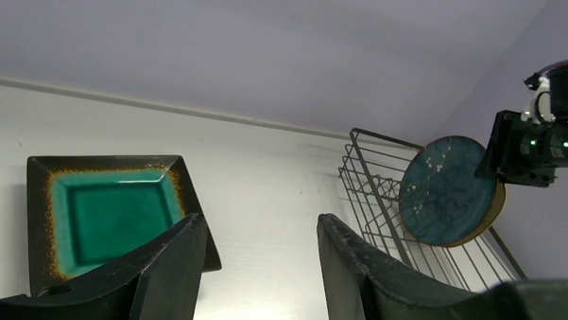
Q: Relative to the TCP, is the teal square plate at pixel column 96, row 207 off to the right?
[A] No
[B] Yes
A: A
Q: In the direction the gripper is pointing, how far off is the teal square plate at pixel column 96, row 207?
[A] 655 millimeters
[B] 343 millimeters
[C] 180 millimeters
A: C
